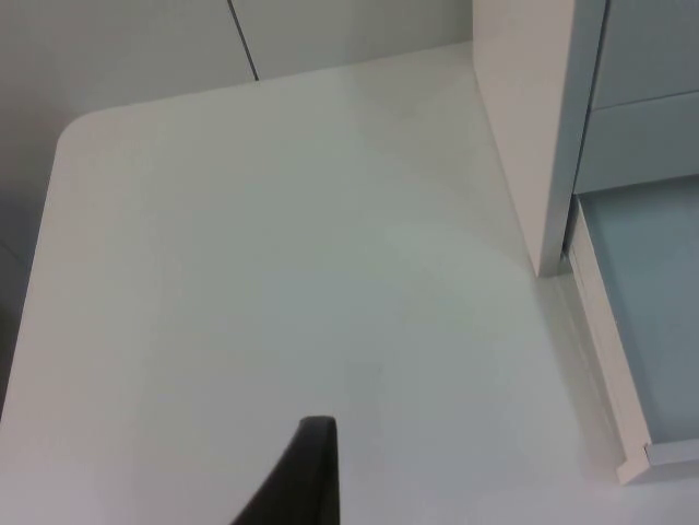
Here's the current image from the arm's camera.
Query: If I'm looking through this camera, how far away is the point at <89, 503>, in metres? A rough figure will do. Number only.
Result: 0.48
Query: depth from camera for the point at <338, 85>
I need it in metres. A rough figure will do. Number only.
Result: 0.68
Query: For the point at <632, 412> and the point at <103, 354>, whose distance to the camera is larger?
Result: point at <103, 354>
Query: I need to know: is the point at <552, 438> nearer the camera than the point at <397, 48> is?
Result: Yes
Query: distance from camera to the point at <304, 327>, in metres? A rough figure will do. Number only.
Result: 0.53
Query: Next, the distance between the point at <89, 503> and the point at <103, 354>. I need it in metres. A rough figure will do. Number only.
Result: 0.12
